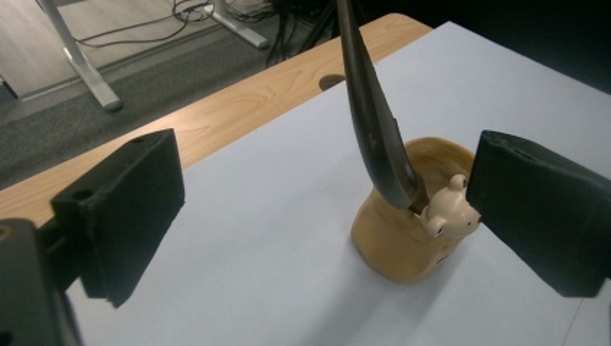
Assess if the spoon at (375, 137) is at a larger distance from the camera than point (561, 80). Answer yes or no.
No.
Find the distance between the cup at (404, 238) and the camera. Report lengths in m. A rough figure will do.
0.20 meters.
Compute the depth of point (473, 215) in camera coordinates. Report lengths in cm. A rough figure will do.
16 centimeters.
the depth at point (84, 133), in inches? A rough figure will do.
46 inches.
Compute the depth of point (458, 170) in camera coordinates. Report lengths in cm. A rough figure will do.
22 centimeters.
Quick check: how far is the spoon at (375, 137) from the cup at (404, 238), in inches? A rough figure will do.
6 inches.
